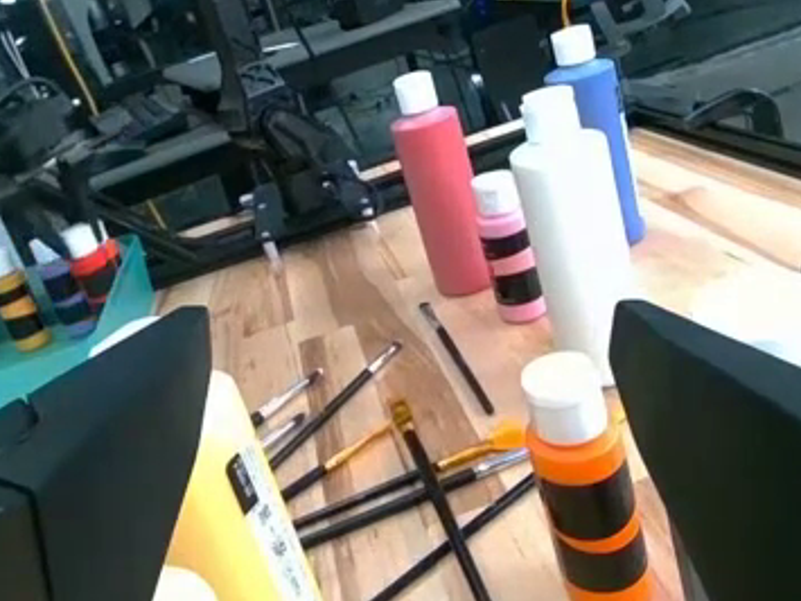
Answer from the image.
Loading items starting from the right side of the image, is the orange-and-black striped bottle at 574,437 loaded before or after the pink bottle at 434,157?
before
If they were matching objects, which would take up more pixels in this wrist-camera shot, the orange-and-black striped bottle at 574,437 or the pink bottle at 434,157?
the orange-and-black striped bottle
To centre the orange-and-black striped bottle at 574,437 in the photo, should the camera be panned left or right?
right
